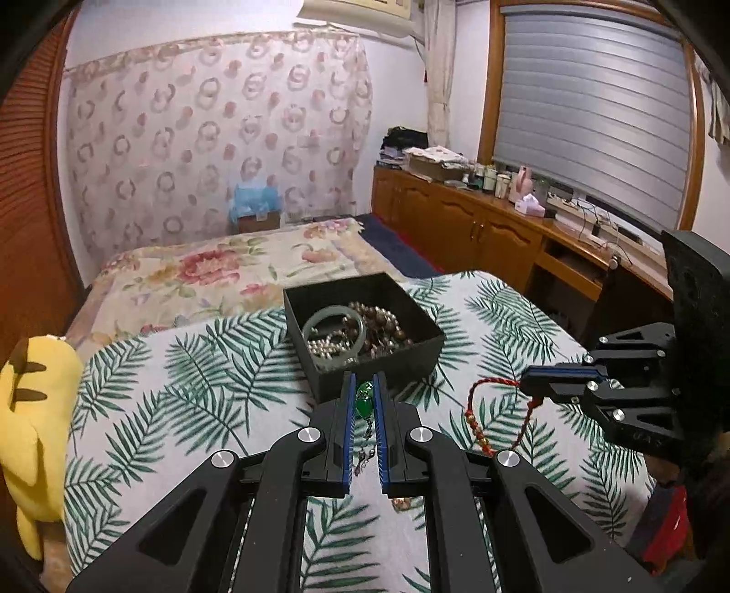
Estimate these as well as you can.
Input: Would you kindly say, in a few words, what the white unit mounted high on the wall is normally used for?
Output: Cooling a room
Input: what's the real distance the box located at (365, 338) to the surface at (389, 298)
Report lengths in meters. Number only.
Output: 0.08
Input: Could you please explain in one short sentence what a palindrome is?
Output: A palindrome is a word or phrase that reads the same forwards and backwards.
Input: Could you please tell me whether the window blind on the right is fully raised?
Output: No, the blind is lowered over the window.
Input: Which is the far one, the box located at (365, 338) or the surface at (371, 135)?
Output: surface at (371, 135)
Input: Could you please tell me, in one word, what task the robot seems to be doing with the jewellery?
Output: Sorting
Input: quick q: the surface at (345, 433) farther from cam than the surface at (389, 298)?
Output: No.
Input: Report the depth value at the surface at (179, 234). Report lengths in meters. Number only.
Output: 1.66
